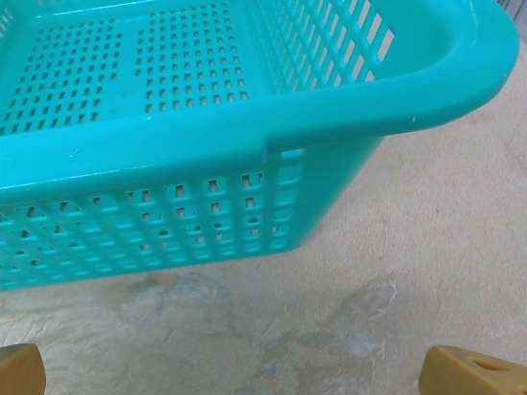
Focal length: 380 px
The gripper-frame move from the fingertips to the teal basket at pixel 108,138 is 1 inch to the left, 2 inches up and 0 inches forward.
